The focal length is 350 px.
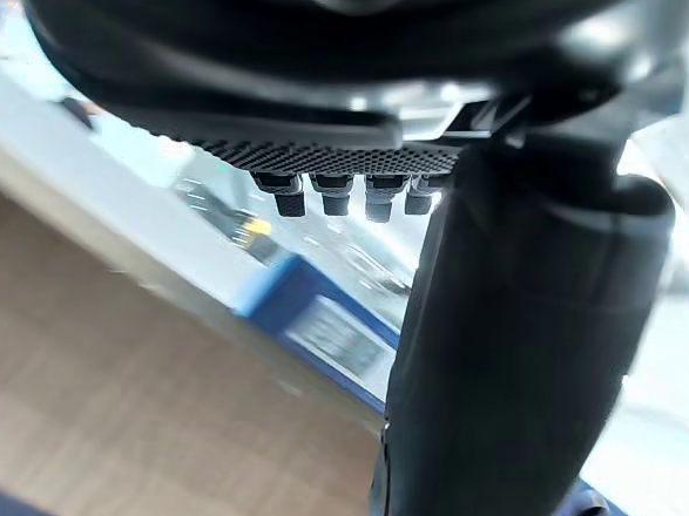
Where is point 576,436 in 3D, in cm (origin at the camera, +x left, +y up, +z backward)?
(-3.4, -2.6, -4.9)

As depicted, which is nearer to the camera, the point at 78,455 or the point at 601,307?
the point at 601,307

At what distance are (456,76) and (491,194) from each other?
15 mm

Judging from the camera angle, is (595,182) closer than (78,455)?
Yes

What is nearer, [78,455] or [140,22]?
[140,22]

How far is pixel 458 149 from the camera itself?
6.1cm

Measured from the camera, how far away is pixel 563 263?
0.044m

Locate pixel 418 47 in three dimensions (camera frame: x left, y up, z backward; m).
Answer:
(-0.008, 0.024, -0.040)

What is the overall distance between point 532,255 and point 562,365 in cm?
1.7

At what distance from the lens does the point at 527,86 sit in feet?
0.137

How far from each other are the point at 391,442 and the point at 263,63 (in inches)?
2.57

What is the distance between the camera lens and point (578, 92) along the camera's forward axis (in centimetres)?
4.1

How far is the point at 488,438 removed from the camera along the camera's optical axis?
52mm

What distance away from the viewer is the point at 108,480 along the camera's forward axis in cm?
49.5

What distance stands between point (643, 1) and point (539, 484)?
2.49 inches

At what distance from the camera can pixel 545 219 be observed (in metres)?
0.043

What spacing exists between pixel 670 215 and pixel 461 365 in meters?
0.033

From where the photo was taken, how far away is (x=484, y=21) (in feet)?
0.123

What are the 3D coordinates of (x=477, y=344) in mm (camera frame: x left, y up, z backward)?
(-20, -13, -51)

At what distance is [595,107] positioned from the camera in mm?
41
